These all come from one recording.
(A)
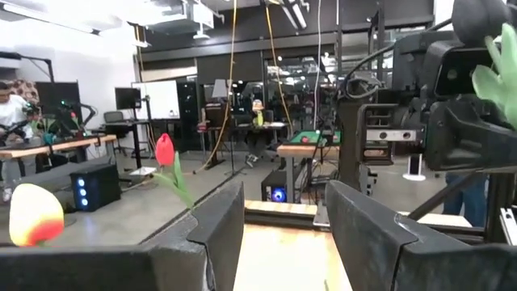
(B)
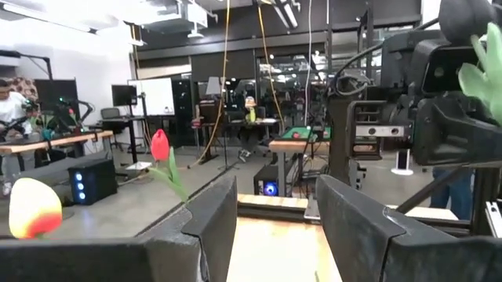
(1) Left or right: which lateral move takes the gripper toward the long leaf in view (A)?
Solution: left
